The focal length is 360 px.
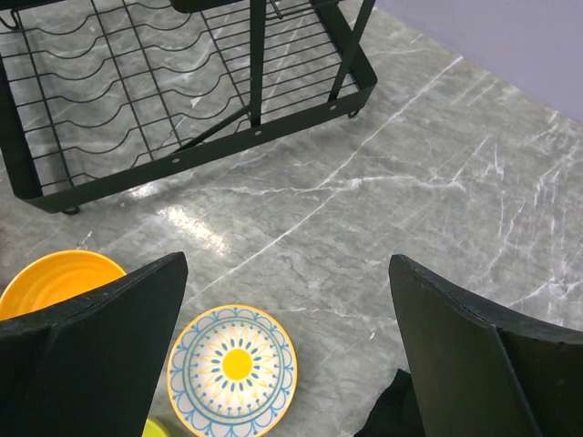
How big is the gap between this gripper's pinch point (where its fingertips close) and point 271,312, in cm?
27.4

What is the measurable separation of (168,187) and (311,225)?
0.589ft

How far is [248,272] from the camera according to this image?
0.416 m

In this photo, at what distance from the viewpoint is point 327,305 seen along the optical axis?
0.416 meters

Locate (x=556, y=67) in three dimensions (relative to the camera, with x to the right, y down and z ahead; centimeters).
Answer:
(34.7, -20.1, 47.7)

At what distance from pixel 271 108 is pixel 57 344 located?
43.7 cm

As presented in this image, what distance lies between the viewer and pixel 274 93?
1.575 feet

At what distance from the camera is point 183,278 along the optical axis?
146 millimetres

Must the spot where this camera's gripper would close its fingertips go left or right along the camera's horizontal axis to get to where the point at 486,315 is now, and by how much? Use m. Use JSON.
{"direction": "right", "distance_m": 0.049}

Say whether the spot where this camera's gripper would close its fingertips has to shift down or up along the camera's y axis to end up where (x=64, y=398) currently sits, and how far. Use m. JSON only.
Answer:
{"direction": "down", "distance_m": 0.019}

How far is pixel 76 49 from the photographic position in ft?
1.536

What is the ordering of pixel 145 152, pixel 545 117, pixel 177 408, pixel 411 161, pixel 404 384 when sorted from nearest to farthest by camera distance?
pixel 177 408, pixel 404 384, pixel 145 152, pixel 411 161, pixel 545 117

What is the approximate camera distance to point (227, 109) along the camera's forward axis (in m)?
0.467

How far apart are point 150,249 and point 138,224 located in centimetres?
3.4

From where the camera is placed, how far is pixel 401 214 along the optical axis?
45.6 cm

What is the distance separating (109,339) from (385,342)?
373 mm

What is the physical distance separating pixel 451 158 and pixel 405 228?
4.86 inches

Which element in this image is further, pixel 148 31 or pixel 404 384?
pixel 148 31

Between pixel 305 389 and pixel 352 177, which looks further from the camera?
pixel 352 177

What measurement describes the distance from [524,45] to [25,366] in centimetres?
59.8

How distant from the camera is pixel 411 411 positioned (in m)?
0.367

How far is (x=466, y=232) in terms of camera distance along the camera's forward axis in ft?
1.505

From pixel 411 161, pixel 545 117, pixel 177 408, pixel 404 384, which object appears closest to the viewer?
pixel 177 408

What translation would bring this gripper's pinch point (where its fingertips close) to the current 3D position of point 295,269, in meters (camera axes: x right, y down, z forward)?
(0.002, 0.044, 0.273)

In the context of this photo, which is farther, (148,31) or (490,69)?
(490,69)

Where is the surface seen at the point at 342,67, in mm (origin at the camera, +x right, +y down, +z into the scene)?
(46, -153, 367)

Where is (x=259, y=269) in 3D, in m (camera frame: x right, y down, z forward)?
(-0.046, 0.061, 0.418)
